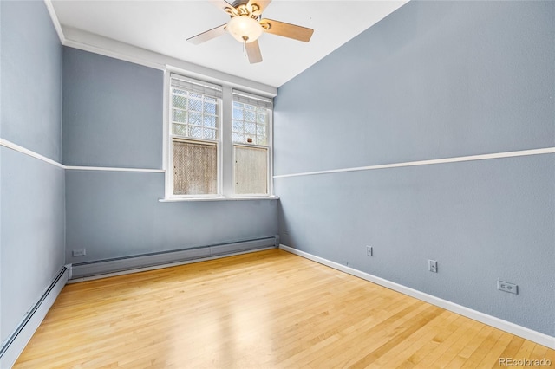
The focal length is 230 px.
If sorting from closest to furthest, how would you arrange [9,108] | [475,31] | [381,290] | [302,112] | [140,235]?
[9,108], [475,31], [381,290], [140,235], [302,112]

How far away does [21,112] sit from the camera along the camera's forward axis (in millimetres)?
1732

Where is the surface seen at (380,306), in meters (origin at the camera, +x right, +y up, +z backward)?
(0.96, -1.14, -2.20)

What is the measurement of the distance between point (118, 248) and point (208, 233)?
120 centimetres

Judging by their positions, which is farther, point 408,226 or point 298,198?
point 298,198

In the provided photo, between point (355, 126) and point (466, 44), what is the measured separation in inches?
49.8

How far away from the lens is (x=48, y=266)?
7.37 feet

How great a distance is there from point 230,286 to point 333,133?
241 cm

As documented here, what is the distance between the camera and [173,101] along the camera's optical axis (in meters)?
3.67

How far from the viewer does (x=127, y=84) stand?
10.6 feet

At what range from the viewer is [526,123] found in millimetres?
1736

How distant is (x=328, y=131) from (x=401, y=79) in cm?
113

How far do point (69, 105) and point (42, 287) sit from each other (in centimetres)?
209

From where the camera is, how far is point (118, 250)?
3.09 meters

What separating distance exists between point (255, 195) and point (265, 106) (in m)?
1.74

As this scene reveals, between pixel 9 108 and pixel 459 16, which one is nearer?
pixel 9 108

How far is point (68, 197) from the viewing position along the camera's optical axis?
2838 millimetres

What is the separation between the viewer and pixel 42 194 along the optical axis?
2105 millimetres

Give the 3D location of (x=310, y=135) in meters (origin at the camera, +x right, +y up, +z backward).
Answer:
(0.52, 0.79, -3.76)

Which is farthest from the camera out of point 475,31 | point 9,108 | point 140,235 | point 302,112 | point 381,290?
point 302,112

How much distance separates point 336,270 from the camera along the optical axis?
3.18 metres

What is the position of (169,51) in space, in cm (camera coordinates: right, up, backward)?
(-154, 190, -334)

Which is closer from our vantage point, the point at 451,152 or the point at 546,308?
the point at 546,308
